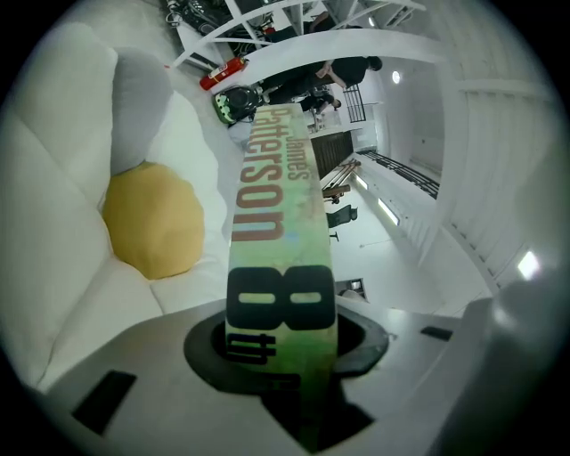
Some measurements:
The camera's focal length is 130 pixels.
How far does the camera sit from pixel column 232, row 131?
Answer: ~118.0 centimeters
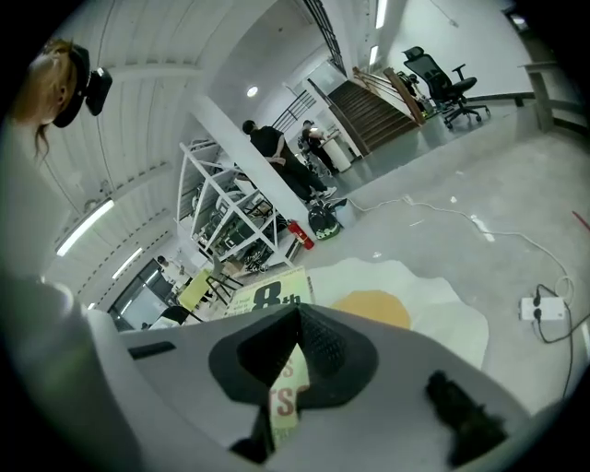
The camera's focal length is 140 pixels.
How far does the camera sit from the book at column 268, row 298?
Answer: ~23.8 centimeters
